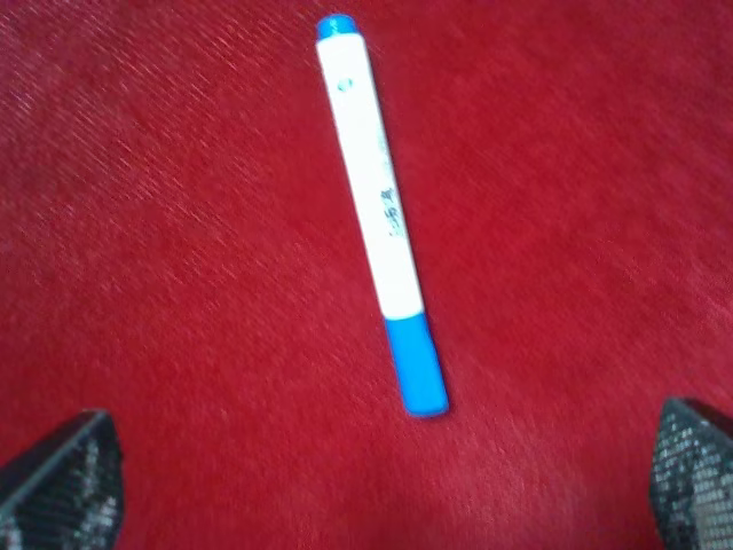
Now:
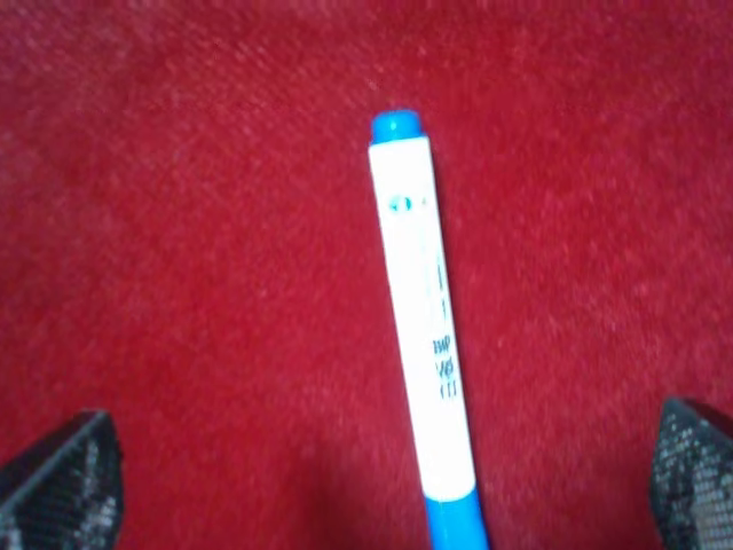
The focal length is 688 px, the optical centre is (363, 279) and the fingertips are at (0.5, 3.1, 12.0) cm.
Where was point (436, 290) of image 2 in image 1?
[379, 153]
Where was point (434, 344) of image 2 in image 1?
[382, 193]
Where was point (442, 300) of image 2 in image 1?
[384, 161]
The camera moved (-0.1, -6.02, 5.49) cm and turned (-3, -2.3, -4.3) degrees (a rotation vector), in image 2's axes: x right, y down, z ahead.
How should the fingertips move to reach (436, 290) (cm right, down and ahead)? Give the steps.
Match in image 1: (379, 153)
Lens distortion: small
With the camera's turn undone = (379, 153) rotated by (3, 2.3, 4.3) degrees = (418, 118)
Shift in y = 118 - 290 = -172 px
Pixels from centre = 118 - 279 = -161 px
Depth = (focal length × move down - pixels from centre × move ahead) / shift = (688 × (-6.02) - (-161) × 5.49) / (-172) = (-4141.76 - (-883.89)) / (-172) = -3257.87 / (-172) = 18.9 cm
Right of the camera = (x - centre x) × depth / focal length = (436 - 363) × 18.9 / 688 = 2.0 cm
Down from the camera = (y - centre y) × depth / focal length = (290 - 279) × 18.9 / 688 = 0.3 cm
From the fingertips = (right, down, depth) - fingertips = (2.0, 0.3, 18.9) - (0.5, 3.1, 12.0) = (1.5, -2.8, 6.9) cm
Between the fingers? no
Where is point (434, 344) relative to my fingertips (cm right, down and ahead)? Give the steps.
Match in image 1: (382, 193)
Lens distortion: small
With the camera's turn undone = (382, 193) rotated by (3, 2.3, 4.3) degrees = (418, 159)
Shift in y = 159 - 344 = -185 px
Pixels from centre = 159 - 279 = -120 px
Depth = (focal length × move down - pixels from centre × move ahead) / shift = (688 × (-6.02) - (-120) × 5.49) / (-185) = (-4141.76 - (-658.8)) / (-185) = -3482.96 / (-185) = 18.8 cm
Right of the camera = (x - centre x) × depth / focal length = (434 - 363) × 18.8 / 688 = 1.9 cm
Down from the camera = (y - centre y) × depth / focal length = (344 - 279) × 18.8 / 688 = 1.8 cm
From the fingertips = (right, down, depth) - fingertips = (1.9, 1.8, 18.8) - (0.5, 3.1, 12.0) = (1.4, -1.3, 6.8) cm
Between the fingers? no
